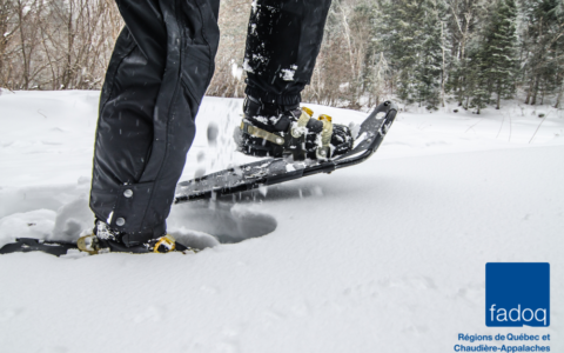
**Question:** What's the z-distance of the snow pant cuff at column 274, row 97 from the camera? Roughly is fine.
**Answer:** 104 centimeters

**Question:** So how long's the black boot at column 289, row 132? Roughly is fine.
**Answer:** 31 centimeters

